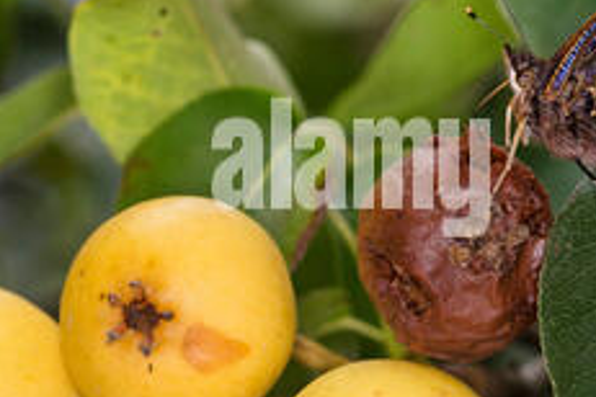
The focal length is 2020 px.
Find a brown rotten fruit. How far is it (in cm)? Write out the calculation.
Pixel: (450, 264)
Endpoints: (450, 145), (457, 359)
Size in pixels = √((457 − 450)² + (359 − 145)²) = 214 px
Actual size ≈ 2.4 cm
Depth = focal length × actual size / size in pixels = 2020 × 2.4 / 214 = 22.7 cm
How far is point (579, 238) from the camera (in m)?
0.225
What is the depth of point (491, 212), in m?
0.225
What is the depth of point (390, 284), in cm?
22.9
